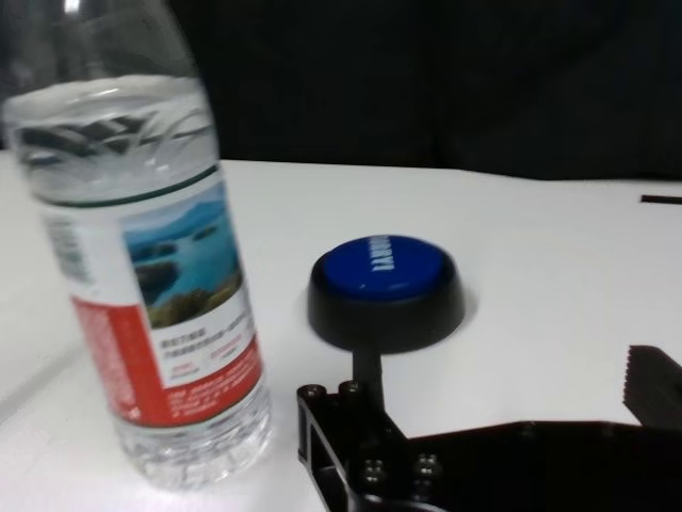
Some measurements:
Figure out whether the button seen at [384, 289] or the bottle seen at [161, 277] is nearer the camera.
Looks like the bottle.
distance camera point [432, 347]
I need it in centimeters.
32.6 cm.
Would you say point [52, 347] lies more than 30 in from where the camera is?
no
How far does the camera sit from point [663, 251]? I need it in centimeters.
That's 39.5 cm.
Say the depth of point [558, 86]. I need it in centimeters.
About 50.3 cm.
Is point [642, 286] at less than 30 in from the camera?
yes
